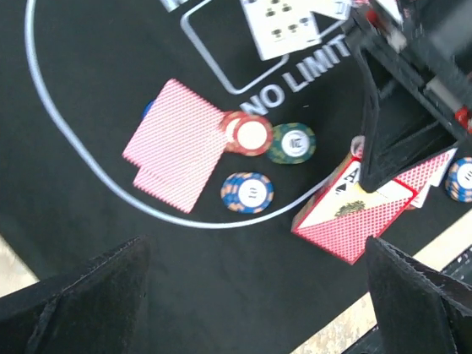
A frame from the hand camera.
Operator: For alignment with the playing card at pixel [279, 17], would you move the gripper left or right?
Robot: right
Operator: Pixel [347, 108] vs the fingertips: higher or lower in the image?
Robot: higher
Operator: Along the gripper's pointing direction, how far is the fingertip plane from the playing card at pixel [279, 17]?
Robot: 29.1 cm
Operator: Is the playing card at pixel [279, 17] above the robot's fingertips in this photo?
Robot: yes
